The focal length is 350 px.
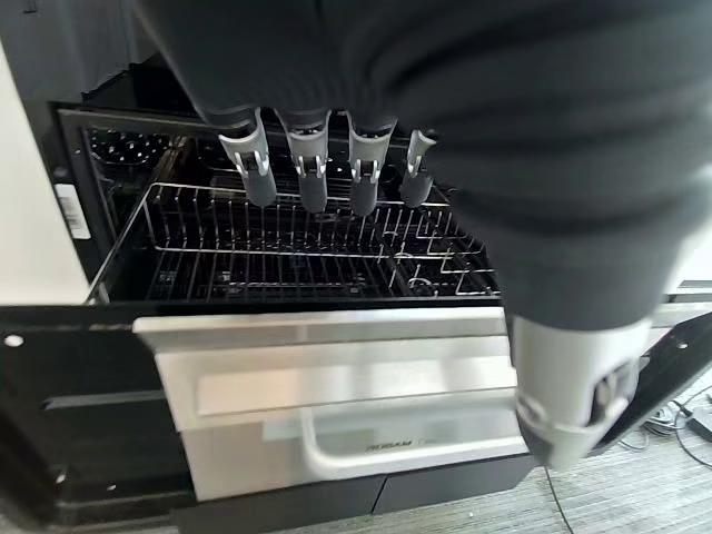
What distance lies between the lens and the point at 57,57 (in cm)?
27.2

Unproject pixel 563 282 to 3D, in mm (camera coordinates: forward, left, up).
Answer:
(66, -38, 1)

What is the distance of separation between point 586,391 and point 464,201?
51 millimetres

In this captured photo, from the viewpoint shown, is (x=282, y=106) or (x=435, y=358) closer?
(x=282, y=106)

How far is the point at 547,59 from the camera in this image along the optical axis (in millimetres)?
46

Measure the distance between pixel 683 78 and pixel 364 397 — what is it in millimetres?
200

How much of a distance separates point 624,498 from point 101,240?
1.067 meters

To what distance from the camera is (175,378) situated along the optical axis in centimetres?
18.5

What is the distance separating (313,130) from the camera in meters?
0.136

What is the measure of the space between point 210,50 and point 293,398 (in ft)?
0.587

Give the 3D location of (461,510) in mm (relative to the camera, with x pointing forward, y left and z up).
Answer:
(671, -194, -434)

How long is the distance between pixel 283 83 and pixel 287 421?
0.193 metres

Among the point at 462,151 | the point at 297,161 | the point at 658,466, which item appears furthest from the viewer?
the point at 658,466

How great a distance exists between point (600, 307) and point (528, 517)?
2.679 feet

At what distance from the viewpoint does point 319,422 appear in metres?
0.218

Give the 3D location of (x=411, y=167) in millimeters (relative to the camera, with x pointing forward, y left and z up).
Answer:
(152, -22, 52)

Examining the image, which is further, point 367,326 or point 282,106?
point 367,326

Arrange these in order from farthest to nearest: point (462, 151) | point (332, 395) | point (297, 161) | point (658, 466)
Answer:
point (658, 466) > point (332, 395) > point (297, 161) > point (462, 151)

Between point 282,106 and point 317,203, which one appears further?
point 317,203

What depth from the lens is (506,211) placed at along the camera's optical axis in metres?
0.064

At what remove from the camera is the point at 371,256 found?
536 mm

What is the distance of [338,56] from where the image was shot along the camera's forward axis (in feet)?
0.209

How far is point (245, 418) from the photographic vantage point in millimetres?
210
